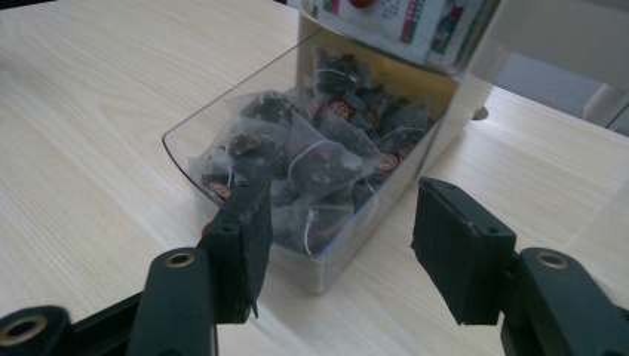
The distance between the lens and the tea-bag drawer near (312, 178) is 18 centimetres.
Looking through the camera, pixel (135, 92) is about 32 centimetres away.
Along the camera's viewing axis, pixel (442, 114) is 19 centimetres out.
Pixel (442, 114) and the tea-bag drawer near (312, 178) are 9 centimetres apart.
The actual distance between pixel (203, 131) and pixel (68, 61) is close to 26 centimetres.
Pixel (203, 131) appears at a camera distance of 20 centimetres.
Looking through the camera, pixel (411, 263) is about 22 centimetres away.
